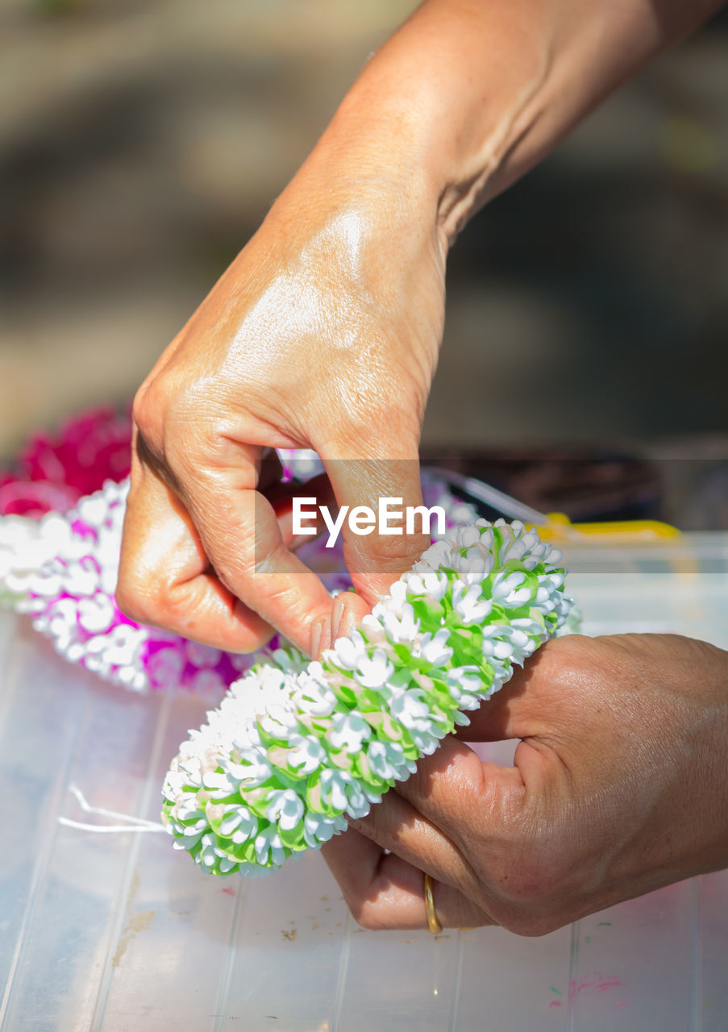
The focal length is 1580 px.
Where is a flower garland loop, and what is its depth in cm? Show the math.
Pixel: (360, 703)
Edge pixels: (180, 848), (552, 548)
Span in pixels = sqrt((552 - 180)**2 + (848 - 548)**2) = 478 px
Physical span ~ 11.1 cm
Distance = focal length * physical span / span in pixels = 1580 * 11.1 / 478 = 36.7 cm
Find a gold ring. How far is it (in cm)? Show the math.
Pixel: (430, 907)
Edge pixels: (426, 874), (434, 934)
Span in pixels = sqrt((434 - 426)**2 + (934 - 874)**2) = 61 px
Physical span ~ 1.6 cm
Distance = focal length * physical span / span in pixels = 1580 * 1.6 / 61 = 41.4 cm
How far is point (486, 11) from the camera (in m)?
0.461
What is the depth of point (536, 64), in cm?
47.2
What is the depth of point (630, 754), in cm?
38.3
